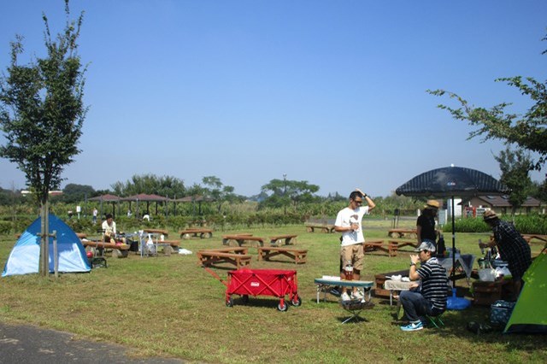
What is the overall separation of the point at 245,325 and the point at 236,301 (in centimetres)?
184

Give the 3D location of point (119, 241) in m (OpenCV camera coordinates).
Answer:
(-5.14, 1.98, 17.69)

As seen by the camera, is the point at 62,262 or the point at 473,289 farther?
the point at 62,262

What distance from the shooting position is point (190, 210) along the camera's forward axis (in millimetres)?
50250

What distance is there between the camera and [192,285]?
444 inches

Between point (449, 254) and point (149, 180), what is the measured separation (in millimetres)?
55191

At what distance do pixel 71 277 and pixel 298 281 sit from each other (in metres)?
5.18

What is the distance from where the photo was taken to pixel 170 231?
30.6 metres

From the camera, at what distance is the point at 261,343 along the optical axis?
21.8 feet

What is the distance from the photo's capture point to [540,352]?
602cm

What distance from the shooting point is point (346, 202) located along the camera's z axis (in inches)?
2457

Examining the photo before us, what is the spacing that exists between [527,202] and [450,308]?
165ft

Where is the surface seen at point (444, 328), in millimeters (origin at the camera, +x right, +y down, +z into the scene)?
(2331, 2004, 7262)

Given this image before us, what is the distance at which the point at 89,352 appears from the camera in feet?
20.4

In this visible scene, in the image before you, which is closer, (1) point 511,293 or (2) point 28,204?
(1) point 511,293

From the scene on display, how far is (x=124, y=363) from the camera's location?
5.77 metres

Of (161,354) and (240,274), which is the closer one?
(161,354)

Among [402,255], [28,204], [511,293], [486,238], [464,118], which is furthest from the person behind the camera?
[28,204]

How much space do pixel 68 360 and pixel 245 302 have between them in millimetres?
3847

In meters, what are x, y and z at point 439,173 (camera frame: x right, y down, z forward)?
(3.02, -0.15, 9.65)

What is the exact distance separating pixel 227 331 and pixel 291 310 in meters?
1.60

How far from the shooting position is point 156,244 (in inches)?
704

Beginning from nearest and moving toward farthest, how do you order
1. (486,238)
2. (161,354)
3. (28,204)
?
(161,354), (486,238), (28,204)
